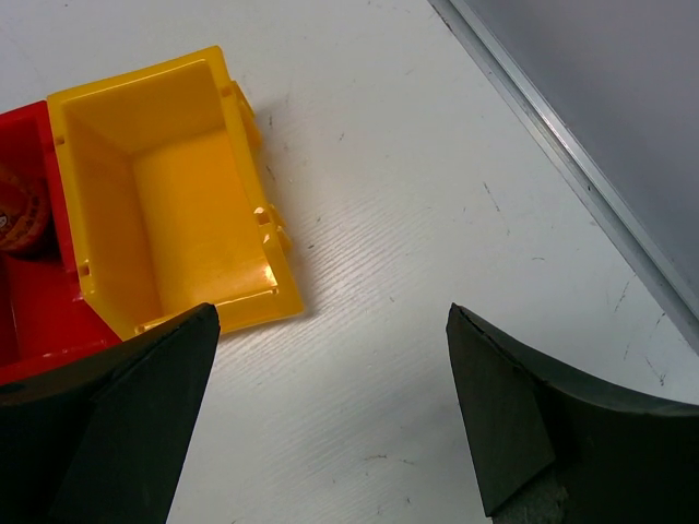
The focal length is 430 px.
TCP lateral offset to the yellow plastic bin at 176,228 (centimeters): 13 to the left
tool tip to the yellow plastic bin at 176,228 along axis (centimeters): 16
